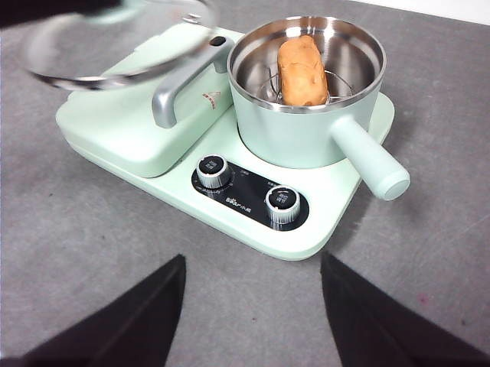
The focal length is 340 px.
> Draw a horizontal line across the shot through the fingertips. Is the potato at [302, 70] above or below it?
The potato at [302, 70] appears above the fingertips in the shot.
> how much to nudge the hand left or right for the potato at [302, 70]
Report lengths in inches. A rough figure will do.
About 2 inches to the right.
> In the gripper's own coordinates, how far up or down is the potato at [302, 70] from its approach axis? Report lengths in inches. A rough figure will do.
It's 2 inches up.
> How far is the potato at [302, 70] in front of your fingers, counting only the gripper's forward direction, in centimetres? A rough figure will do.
26 centimetres more.
